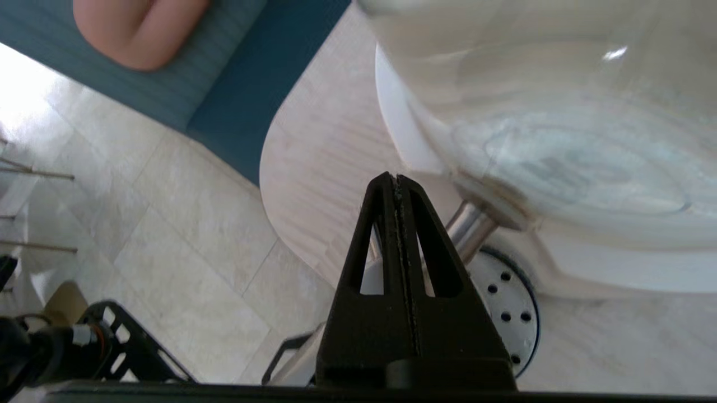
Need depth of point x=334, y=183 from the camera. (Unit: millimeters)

443 millimeters.

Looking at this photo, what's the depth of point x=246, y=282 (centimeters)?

141.7 centimeters.

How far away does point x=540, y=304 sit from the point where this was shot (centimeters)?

31.8 centimeters.

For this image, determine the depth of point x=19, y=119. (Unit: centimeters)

276.7 centimeters.

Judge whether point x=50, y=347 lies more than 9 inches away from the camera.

Yep.

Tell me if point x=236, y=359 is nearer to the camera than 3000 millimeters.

Yep.

